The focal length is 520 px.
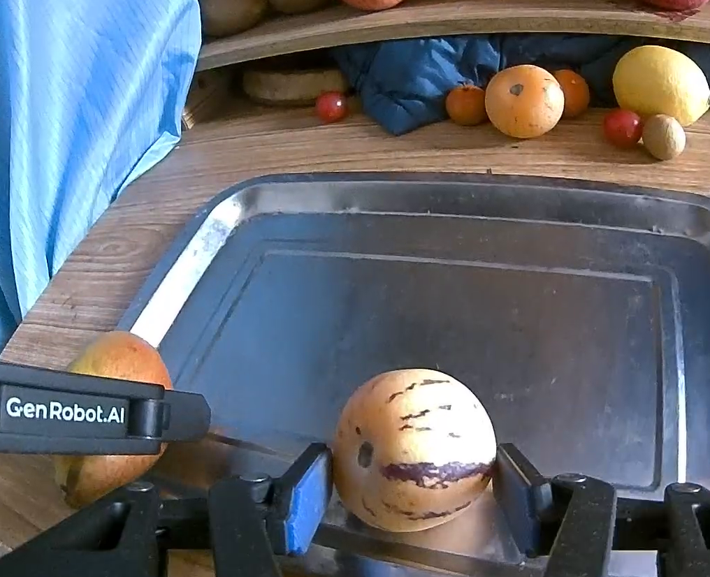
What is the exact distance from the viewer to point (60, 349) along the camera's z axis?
0.280m

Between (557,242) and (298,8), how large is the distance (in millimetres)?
300

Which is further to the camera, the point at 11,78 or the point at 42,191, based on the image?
the point at 42,191

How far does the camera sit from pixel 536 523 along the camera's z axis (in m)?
0.091

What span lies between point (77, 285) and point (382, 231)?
212 millimetres

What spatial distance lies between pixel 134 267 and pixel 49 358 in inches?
3.15

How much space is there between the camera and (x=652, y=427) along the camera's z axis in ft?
0.530

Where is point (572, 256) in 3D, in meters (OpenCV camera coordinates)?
(0.100, -0.016, 0.227)

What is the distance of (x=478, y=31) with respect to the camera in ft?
1.030

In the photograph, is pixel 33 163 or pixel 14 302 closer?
pixel 33 163

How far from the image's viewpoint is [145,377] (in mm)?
186

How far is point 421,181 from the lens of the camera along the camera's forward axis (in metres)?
0.270

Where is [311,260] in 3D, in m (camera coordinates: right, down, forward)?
(-0.023, -0.015, 0.272)

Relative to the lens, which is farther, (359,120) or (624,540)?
(359,120)

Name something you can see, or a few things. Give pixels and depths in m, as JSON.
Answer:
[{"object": "pepino melon", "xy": [414, 450], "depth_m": 0.115}]

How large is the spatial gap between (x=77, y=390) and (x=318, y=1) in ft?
1.201

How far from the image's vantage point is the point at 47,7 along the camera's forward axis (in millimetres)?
309

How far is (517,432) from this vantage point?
177 millimetres
